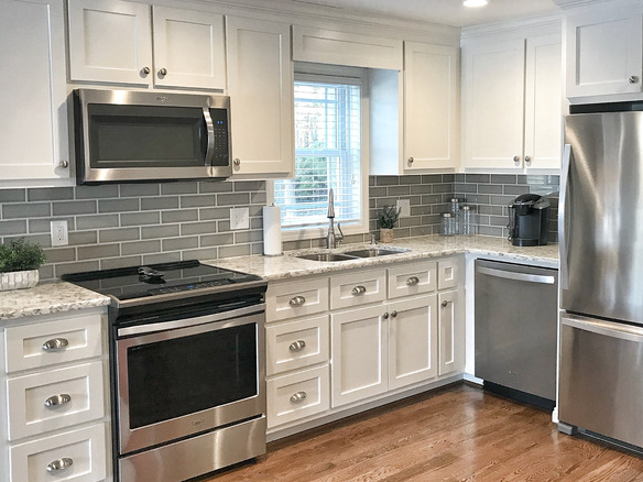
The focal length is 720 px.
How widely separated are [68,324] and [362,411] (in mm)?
1834

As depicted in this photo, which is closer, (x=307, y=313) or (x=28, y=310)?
(x=28, y=310)

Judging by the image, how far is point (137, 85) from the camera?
321 centimetres

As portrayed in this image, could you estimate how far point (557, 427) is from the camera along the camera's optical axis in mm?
3774

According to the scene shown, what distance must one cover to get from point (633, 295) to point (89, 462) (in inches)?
97.4

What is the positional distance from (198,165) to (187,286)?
0.59 m

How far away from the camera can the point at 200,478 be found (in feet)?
10.6

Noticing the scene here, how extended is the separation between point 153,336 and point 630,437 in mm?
2265

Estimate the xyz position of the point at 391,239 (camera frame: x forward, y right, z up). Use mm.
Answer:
(4598, 445, 11)

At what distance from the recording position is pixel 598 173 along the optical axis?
3.38 meters

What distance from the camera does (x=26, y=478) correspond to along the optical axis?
2.75 metres

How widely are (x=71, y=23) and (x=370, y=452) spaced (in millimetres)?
2354

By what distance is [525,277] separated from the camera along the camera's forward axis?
396 cm

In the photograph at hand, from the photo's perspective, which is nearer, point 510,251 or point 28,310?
point 28,310

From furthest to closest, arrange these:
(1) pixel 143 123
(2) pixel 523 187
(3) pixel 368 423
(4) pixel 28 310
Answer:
(2) pixel 523 187 > (3) pixel 368 423 > (1) pixel 143 123 > (4) pixel 28 310

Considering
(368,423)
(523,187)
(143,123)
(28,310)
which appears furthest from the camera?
(523,187)

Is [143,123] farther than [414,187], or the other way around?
[414,187]

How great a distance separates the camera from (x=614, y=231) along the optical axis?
11.0 feet

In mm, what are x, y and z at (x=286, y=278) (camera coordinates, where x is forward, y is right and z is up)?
(3471, -165, -182)

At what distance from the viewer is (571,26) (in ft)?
11.7

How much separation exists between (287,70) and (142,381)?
1.73 m

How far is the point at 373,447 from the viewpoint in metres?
3.57

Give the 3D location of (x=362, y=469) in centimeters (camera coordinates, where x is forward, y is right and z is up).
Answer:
(333, 19, -105)
